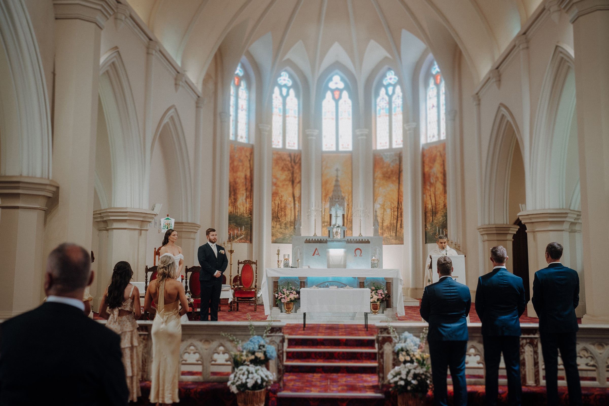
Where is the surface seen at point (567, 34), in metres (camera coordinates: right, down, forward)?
(4.46, -2.86, 8.41)

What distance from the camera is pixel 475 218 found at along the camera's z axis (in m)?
14.0

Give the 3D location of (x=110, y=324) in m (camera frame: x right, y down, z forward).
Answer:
(-1.88, 1.18, 4.82)

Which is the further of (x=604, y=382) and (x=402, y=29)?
(x=402, y=29)

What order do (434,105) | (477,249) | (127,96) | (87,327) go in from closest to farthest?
1. (87,327)
2. (127,96)
3. (477,249)
4. (434,105)

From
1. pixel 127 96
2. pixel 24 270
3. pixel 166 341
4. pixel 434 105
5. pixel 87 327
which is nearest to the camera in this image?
pixel 87 327

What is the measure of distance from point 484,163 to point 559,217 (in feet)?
12.2

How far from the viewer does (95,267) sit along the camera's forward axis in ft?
34.8

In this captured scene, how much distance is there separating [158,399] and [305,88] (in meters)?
14.6

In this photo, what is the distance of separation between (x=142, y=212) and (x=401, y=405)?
268 inches

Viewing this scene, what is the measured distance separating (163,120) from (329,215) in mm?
7136

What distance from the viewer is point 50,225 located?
7012 millimetres

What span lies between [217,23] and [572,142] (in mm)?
9115

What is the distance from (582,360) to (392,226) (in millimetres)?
10548

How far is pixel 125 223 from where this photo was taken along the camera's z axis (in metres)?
9.83

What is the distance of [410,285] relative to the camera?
630 inches

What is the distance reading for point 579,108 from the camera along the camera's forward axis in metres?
7.31

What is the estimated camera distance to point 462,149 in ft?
48.6

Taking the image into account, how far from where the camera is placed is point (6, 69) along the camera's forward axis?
659 cm

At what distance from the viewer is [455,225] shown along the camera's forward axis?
14.9 metres

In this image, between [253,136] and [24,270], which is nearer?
[24,270]

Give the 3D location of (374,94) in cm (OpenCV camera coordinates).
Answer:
(252, -395, 1795)

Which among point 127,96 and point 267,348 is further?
point 127,96
